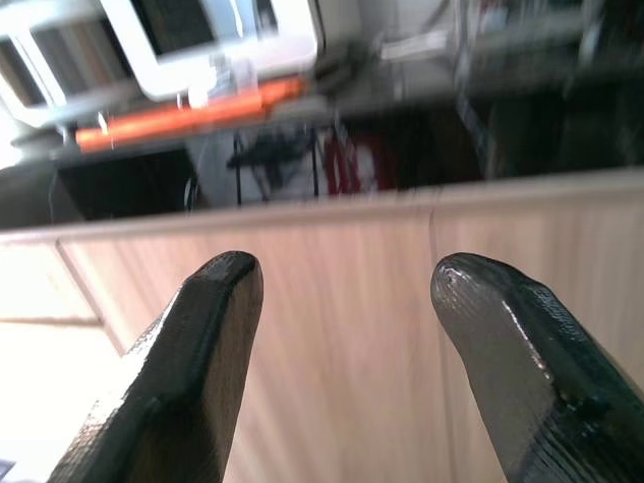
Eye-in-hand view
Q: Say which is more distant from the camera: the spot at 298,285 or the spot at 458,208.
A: When the spot at 298,285 and the spot at 458,208 are compared by camera distance, the farther is the spot at 298,285.
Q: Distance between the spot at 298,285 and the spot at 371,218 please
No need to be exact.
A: The spot at 298,285 and the spot at 371,218 are 5 inches apart.
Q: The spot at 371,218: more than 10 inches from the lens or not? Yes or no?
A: Yes
